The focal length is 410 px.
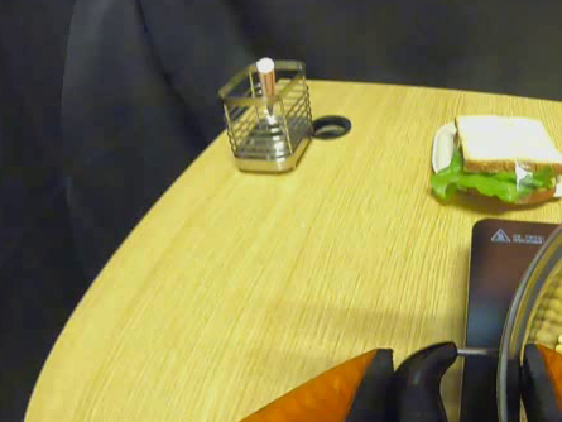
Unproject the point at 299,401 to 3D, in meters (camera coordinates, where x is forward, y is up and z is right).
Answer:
(0.117, -0.068, 0.000)

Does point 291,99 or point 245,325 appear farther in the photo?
point 291,99

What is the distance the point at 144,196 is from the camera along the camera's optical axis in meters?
0.891

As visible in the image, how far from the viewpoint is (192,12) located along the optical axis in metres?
0.715

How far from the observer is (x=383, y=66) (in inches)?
24.86

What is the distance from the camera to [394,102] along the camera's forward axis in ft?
1.798

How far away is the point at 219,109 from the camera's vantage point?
0.832 m

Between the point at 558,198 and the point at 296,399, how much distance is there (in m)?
0.364

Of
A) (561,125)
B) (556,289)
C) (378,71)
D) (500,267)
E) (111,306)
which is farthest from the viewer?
(378,71)

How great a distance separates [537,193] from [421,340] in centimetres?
20.0

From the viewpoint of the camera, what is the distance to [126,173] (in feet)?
2.739

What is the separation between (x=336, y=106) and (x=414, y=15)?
21.1 centimetres

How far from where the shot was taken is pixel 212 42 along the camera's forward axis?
0.758 meters

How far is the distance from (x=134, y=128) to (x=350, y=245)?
0.625 metres

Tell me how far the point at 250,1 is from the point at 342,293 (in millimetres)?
616

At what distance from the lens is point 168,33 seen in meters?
0.748

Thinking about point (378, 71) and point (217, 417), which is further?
point (378, 71)

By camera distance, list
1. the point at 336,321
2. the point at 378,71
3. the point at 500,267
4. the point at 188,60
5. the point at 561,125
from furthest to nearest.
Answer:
the point at 188,60, the point at 378,71, the point at 561,125, the point at 336,321, the point at 500,267

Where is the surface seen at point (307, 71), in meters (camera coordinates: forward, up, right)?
(0.711, 0.288, 0.035)

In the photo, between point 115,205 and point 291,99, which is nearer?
point 291,99

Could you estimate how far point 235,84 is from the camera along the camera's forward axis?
42.7cm

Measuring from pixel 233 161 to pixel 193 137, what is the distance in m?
0.463

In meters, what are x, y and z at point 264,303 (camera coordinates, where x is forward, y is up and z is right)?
(0.327, -0.085, -0.017)
